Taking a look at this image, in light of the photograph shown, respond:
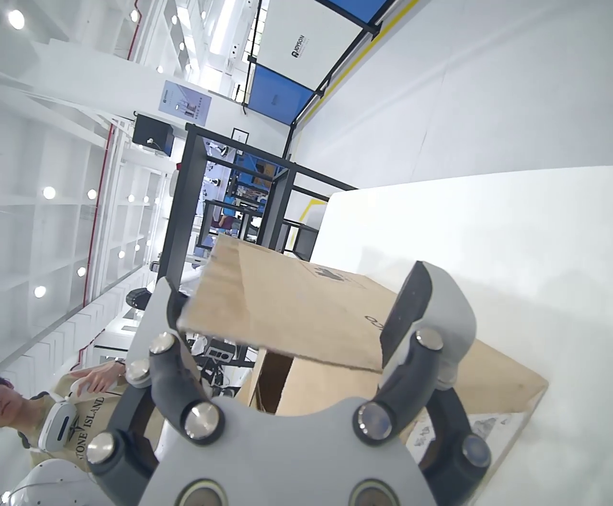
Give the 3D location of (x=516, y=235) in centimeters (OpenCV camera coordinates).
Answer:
(21.8, -1.5, 22.1)

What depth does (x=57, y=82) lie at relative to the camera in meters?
2.755

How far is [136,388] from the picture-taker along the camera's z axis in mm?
76

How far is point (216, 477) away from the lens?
0.167 feet

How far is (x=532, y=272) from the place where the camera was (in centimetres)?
20.1

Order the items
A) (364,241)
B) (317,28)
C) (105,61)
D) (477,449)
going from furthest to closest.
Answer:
(105,61) → (317,28) → (364,241) → (477,449)

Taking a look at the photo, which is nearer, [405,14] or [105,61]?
[405,14]

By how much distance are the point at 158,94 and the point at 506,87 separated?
393.7 cm

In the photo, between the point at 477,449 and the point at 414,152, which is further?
the point at 414,152

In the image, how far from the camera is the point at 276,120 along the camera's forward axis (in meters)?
3.557

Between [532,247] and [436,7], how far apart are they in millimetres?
1975

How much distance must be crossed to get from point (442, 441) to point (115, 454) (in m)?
0.095

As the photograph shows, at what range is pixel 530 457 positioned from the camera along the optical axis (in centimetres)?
16.5

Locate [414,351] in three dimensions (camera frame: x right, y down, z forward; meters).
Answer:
(0.034, 0.030, 0.068)

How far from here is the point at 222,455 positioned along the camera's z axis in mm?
54

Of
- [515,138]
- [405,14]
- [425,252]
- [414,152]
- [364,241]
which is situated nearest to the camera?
[425,252]

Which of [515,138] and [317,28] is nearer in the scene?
[515,138]

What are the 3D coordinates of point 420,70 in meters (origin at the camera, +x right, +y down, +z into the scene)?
(0.739, -1.099, 1.330)

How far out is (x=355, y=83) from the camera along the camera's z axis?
2.158m

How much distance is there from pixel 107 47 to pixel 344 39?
385.8cm

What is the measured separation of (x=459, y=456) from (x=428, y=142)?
139.7cm

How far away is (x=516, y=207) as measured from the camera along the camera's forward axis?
22.5 centimetres

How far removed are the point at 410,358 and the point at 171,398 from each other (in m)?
0.068
